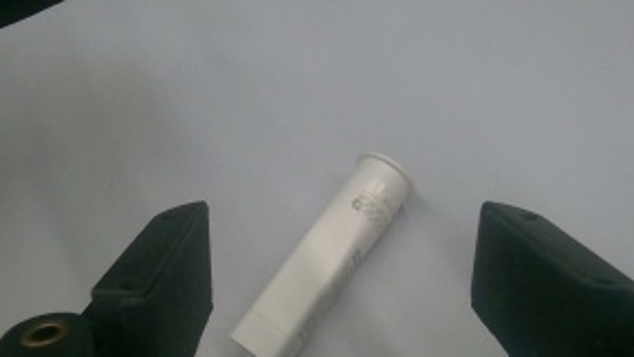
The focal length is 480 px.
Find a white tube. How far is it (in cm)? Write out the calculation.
Pixel: (271, 331)
Opposite edges: (256, 356), (396, 163)
Span in the image = √((396 − 256)² + (356 − 163)²) = 238 px
Physical span ≈ 8.8 cm
Depth = focal length × physical span / span in the image = 480 × 8.8 / 238 = 17.7 cm
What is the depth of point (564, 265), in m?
0.074
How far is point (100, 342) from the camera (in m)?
0.067
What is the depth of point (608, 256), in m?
0.179
